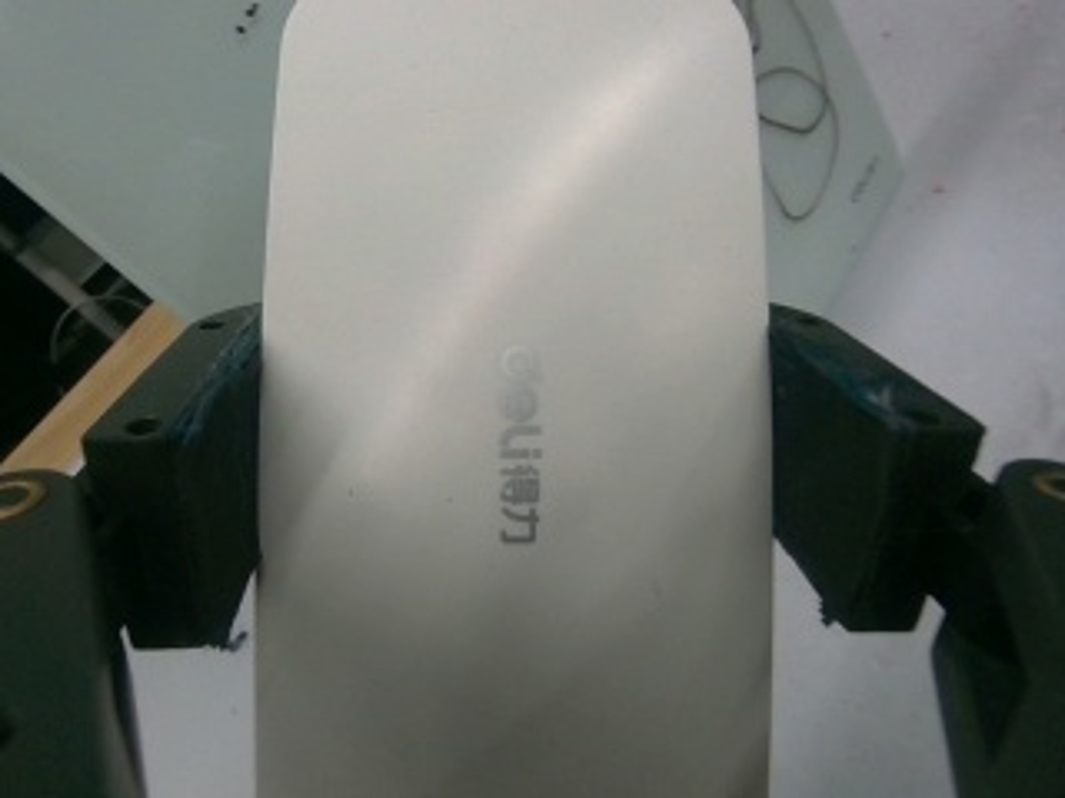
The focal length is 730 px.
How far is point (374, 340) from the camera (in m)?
0.088
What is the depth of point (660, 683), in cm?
9.1
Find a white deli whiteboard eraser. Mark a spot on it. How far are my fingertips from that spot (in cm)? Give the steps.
Where the fingertips would meet: pixel (498, 368), depth ~ 10.8 cm
White deli whiteboard eraser: pixel (510, 603), depth ~ 8.9 cm
Ahead = object depth - fingertip depth = 8.9 - 10.8 = -1.9 cm
Right of the fingertips ~ 0.1 cm
Down from the fingertips ~ 3.0 cm
Distance = sqrt(ahead**2 + right**2 + down**2) = sqrt((-1.9)**2 + 0.1**2 + 3.0**2) = 3.6 cm
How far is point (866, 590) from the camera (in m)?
0.073
